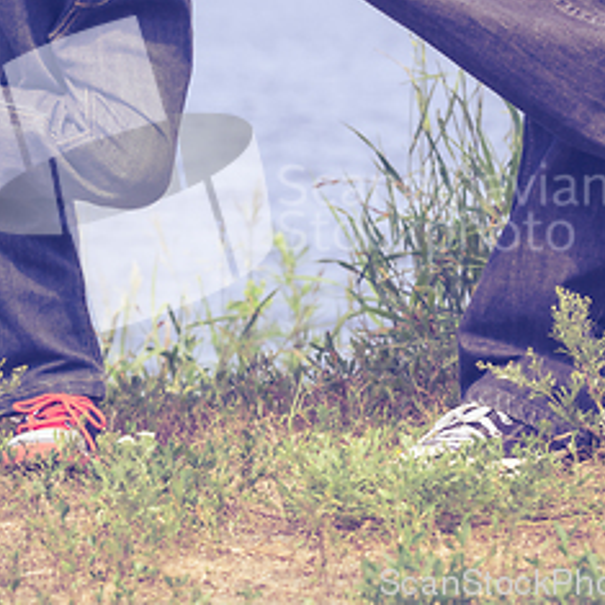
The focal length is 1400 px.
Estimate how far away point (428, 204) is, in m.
1.76
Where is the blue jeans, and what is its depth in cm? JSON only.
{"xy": [47, 119], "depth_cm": 142.6}
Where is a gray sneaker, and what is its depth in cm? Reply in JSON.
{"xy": [472, 433], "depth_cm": 133.1}
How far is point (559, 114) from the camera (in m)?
1.26
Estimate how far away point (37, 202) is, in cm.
147.6
